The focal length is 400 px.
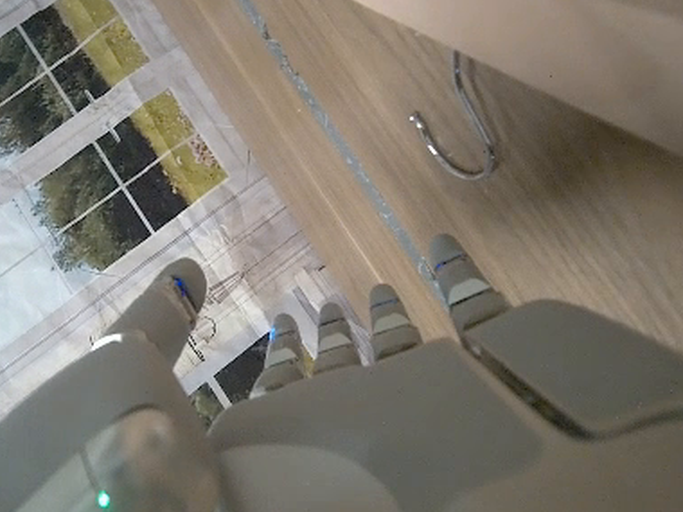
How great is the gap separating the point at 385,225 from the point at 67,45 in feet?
1.711

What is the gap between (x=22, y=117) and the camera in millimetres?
473

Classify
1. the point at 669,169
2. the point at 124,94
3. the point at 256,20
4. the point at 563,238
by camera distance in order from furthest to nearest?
the point at 124,94
the point at 256,20
the point at 563,238
the point at 669,169

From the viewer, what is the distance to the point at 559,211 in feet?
0.569

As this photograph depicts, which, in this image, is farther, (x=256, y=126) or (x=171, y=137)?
(x=171, y=137)

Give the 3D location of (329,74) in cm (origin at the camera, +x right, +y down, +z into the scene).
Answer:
(-1.0, -10.1, 25.3)

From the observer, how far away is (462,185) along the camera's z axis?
0.211 m

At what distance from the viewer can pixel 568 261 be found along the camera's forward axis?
185 millimetres

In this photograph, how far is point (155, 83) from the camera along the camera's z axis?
1.719ft

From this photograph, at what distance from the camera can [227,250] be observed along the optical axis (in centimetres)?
52.1

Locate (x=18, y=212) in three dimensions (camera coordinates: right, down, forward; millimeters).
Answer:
(-432, -56, 455)

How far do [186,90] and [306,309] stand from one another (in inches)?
12.91

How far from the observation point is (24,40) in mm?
486

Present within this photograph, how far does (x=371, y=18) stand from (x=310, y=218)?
11.33 inches

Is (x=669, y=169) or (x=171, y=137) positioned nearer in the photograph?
(x=669, y=169)

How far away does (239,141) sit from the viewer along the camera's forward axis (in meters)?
0.544

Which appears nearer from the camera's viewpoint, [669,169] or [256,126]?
[669,169]

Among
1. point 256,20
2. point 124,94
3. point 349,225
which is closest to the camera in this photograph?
point 256,20

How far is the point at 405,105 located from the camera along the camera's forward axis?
8.24 inches

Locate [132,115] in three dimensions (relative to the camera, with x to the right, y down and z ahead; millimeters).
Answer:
(-291, -181, 510)

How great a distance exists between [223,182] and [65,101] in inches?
9.69

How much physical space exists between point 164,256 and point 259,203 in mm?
146

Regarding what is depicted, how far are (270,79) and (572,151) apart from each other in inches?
9.87
